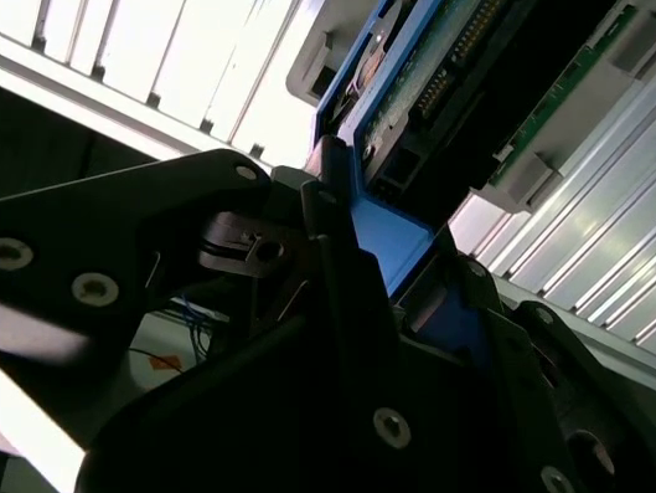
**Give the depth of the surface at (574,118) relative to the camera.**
approximately 13.3 in

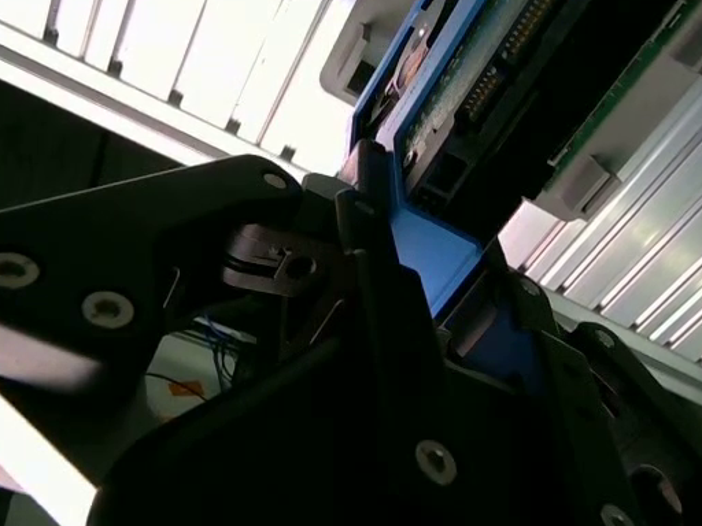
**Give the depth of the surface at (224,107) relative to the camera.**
approximately 13.9 in

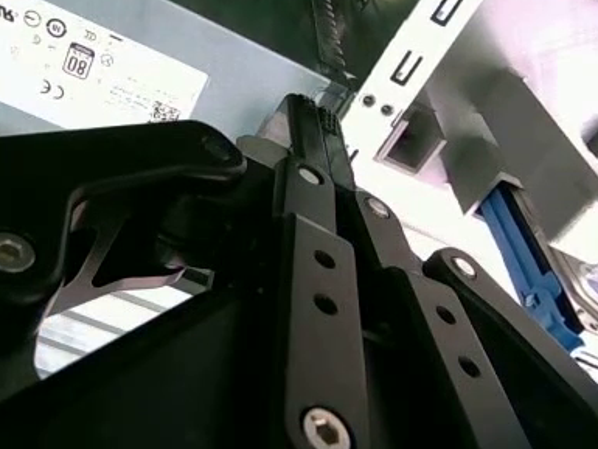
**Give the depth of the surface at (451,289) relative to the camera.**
approximately 4.2 in

